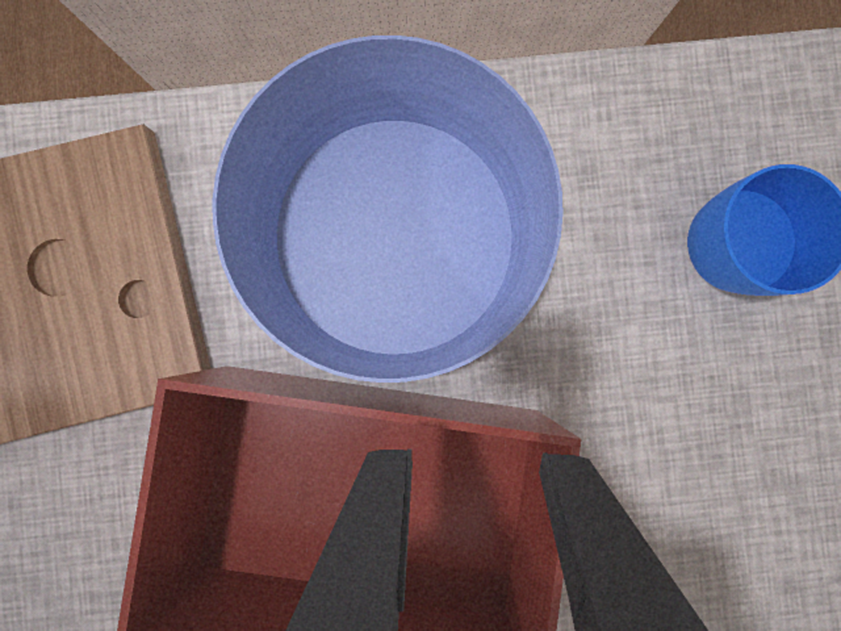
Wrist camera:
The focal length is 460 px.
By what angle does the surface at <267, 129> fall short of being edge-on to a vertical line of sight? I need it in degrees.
7°
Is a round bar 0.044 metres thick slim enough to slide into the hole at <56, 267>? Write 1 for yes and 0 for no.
0
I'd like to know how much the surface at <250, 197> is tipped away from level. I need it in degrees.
83°
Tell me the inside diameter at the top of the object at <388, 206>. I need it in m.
0.105 metres
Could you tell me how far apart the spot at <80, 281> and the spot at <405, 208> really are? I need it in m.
0.130 metres
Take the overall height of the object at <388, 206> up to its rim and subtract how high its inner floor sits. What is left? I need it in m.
0.044 metres
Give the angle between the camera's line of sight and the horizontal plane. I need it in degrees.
88°
